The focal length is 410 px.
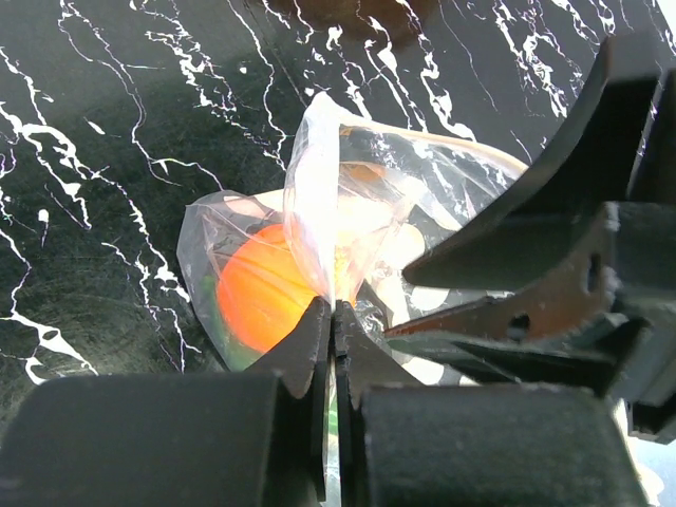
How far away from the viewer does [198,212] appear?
25.8 cm

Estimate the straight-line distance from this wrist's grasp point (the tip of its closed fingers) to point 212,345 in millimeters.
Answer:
135

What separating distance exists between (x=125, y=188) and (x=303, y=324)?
0.183 meters

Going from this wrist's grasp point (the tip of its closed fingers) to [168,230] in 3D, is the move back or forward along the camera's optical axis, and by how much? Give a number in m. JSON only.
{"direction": "forward", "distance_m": 0.102}

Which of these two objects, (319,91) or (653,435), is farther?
(319,91)

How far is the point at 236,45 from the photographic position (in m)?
0.282

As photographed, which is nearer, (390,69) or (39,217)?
(39,217)

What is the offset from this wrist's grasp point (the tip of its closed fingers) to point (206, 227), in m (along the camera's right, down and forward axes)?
(-0.081, -0.038, 0.107)

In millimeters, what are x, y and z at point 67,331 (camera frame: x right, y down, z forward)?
(-150, 41, 225)

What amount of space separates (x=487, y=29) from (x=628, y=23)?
0.760 feet

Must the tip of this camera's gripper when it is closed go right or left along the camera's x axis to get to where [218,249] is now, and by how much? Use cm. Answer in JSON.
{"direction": "left", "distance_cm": 7.2}

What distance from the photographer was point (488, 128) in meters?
0.369

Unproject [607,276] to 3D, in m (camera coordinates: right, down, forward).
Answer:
(0.046, 0.003, 0.070)

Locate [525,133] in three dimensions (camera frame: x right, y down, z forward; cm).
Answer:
(17.6, -11.7, 38.8)

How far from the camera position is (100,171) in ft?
0.788

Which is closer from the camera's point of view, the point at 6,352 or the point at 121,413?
the point at 121,413

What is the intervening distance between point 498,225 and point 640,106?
5.4 centimetres

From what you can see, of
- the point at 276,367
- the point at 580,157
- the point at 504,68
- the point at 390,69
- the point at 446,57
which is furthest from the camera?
the point at 504,68

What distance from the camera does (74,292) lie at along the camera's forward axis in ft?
0.748

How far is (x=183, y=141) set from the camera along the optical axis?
26.1 centimetres

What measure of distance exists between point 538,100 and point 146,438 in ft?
1.497

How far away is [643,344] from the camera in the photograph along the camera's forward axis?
71 millimetres

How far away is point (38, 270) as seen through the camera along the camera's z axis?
22.2cm

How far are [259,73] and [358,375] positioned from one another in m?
0.262

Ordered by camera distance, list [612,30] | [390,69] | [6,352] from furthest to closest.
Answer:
[612,30], [390,69], [6,352]

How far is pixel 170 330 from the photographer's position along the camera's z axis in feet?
0.806

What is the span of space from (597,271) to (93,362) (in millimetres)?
246
